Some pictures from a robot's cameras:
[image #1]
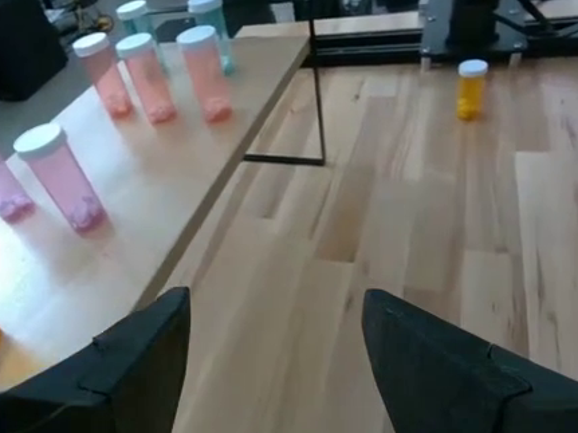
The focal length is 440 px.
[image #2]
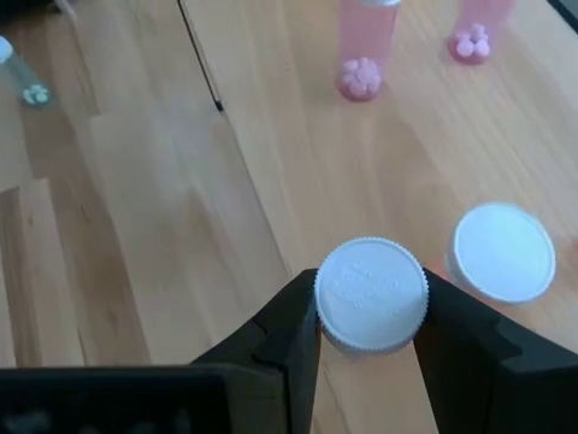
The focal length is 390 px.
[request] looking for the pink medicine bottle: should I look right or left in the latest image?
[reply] right
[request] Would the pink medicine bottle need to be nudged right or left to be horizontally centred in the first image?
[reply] right
